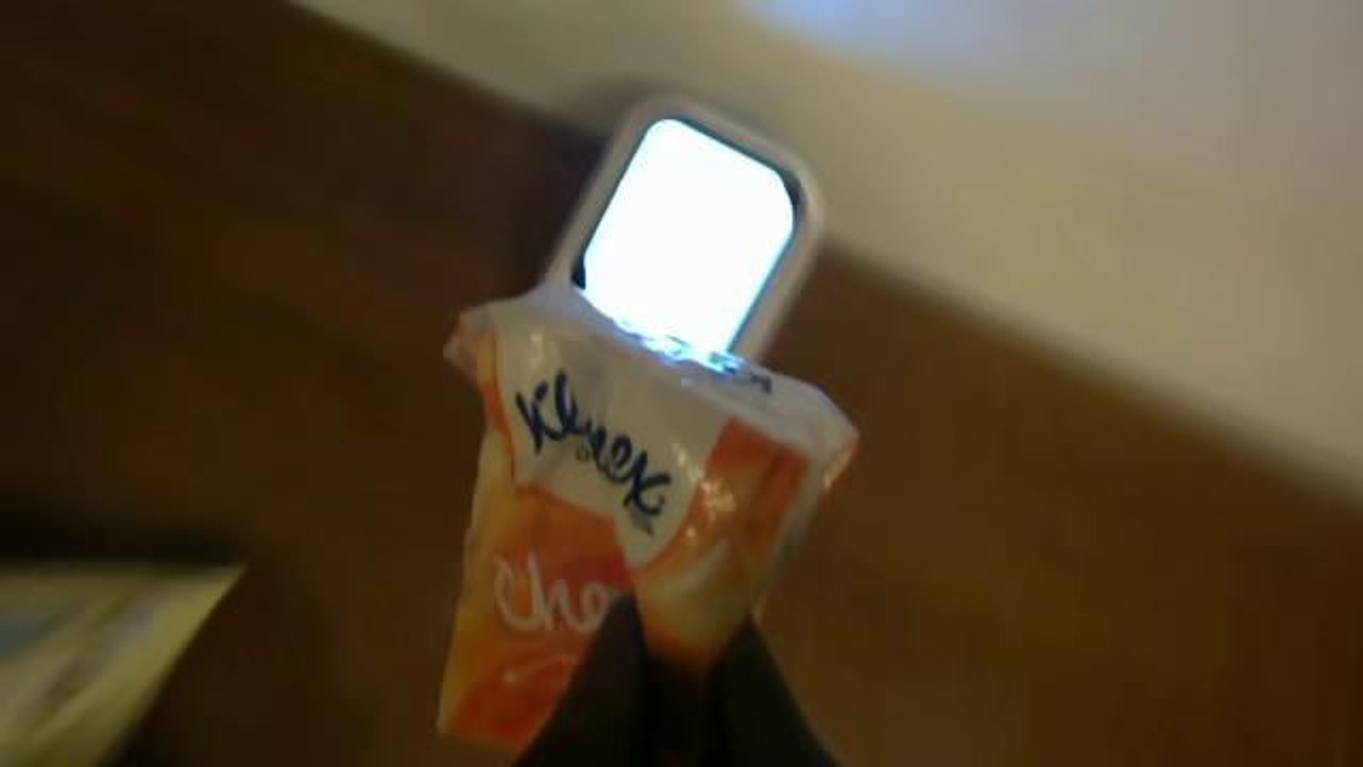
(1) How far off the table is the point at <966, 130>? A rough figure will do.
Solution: 0.09 m
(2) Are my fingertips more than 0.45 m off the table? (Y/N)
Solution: N
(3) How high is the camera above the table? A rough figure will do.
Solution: 0.32 m
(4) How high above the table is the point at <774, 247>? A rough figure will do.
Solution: 0.07 m
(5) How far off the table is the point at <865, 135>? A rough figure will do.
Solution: 0.07 m
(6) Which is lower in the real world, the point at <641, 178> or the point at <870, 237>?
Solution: the point at <870, 237>
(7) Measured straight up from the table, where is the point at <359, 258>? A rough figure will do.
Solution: 0.00 m
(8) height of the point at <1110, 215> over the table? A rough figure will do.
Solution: 0.09 m
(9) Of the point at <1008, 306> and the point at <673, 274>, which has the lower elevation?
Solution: the point at <1008, 306>
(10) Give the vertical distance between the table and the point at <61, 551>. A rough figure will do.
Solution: 0.00 m
